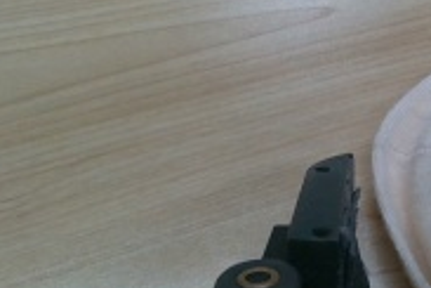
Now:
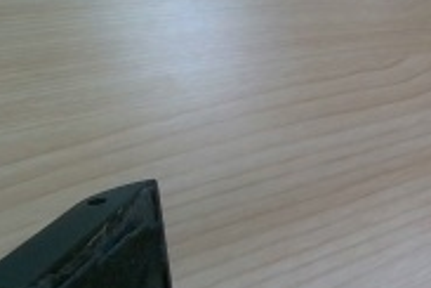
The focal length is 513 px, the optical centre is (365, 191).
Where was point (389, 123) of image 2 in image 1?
out of view
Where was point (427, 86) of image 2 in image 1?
out of view
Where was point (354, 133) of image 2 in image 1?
out of view
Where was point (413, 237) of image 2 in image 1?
out of view
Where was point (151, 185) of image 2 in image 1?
on the gripper
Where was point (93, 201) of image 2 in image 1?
on the gripper
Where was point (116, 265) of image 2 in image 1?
on the gripper
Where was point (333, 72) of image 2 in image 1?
out of view
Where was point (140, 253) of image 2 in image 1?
on the gripper
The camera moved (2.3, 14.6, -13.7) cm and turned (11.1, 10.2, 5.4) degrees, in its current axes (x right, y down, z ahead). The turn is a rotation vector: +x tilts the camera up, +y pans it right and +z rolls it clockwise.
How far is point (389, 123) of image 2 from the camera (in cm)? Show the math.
Same point in image 1: out of view, so can't triangulate
Depth by eye ≈ 18.5 cm
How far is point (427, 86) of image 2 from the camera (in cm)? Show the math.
Same point in image 1: out of view, so can't triangulate
Depth by eye ≈ 20.3 cm
